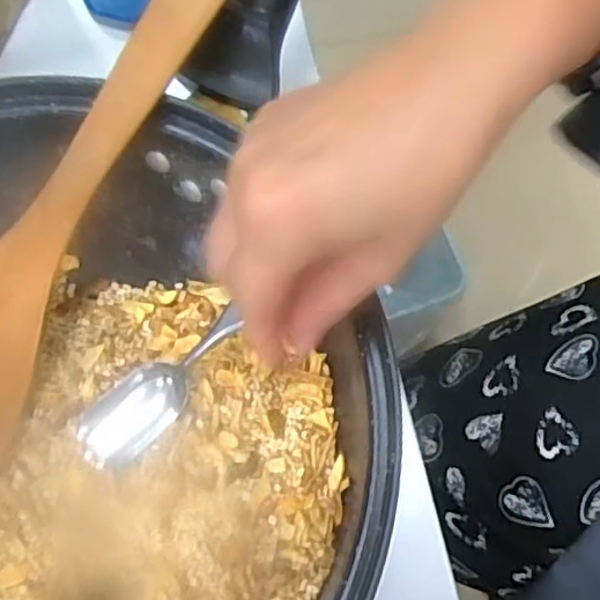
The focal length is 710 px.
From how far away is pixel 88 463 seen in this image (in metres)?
0.363

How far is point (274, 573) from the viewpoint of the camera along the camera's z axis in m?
0.302

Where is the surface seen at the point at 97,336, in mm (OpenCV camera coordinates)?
(-107, 19, 395)

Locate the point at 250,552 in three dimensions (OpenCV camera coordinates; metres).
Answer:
(-0.020, 0.106, 0.310)

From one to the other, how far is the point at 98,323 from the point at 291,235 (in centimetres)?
20.5

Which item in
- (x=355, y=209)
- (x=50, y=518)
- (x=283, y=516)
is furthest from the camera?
(x=50, y=518)

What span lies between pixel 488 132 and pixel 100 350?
244 millimetres

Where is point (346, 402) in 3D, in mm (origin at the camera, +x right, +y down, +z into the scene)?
(23, 48, 336)

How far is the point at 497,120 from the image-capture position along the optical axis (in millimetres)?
224

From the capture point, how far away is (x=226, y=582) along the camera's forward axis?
1.001 feet

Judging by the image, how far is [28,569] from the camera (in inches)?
13.67

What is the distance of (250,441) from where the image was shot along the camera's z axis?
340mm

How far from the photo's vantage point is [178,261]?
0.396m

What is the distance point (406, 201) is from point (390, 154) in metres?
0.016

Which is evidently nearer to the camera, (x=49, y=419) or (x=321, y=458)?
(x=321, y=458)

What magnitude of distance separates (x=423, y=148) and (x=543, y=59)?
0.049 metres

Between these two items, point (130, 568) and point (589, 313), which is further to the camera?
point (589, 313)

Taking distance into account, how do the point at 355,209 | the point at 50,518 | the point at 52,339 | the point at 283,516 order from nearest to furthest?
the point at 355,209, the point at 283,516, the point at 50,518, the point at 52,339

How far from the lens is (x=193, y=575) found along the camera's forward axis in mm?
314

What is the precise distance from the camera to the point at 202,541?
0.321 m

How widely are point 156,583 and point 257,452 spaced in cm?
6.9

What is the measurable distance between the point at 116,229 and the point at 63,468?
0.416ft

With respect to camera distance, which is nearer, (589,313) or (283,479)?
(283,479)
